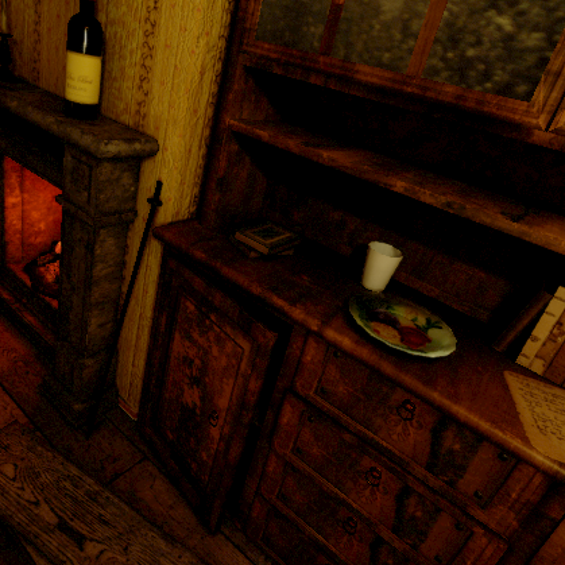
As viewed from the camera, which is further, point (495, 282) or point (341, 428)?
point (495, 282)

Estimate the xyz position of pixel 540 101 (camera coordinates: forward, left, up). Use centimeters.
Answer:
(86, -51, 36)

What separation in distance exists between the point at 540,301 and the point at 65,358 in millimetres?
1722

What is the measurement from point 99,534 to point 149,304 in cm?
77

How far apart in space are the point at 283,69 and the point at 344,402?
3.16 ft

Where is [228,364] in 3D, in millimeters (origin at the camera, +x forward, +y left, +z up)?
(1361, 173, -249)

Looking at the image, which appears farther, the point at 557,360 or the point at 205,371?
the point at 205,371

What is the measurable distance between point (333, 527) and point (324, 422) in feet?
1.24

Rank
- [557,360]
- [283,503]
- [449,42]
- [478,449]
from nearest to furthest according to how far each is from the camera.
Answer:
[449,42], [478,449], [557,360], [283,503]

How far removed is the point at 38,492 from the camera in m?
1.52

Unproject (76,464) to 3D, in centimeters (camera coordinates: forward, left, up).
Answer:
(164, 78, -67)

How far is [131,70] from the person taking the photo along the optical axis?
1.37 m

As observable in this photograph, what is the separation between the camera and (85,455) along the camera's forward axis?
68.1 inches

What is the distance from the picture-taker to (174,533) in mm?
1582

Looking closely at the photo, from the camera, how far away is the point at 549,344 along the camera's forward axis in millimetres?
1213

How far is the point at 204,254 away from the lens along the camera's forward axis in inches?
53.6

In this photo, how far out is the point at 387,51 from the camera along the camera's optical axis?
1.01m

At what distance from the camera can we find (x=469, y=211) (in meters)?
1.05

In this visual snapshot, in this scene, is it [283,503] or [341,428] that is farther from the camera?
[283,503]

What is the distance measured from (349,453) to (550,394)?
1.77 ft

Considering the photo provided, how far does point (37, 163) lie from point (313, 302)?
4.44ft

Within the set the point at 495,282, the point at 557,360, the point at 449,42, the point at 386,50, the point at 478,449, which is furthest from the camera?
the point at 495,282

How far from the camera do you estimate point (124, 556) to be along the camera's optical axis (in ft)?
4.70
